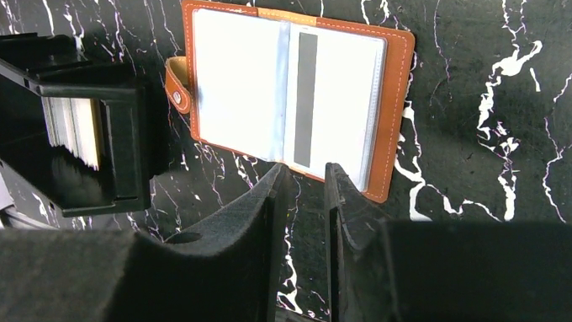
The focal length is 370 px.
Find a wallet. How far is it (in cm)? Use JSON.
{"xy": [287, 82], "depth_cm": 22.8}
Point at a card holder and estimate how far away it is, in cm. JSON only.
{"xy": [180, 83], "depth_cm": 25.0}
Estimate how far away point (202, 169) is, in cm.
31.6
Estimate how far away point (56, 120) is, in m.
0.347
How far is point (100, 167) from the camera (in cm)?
33.7
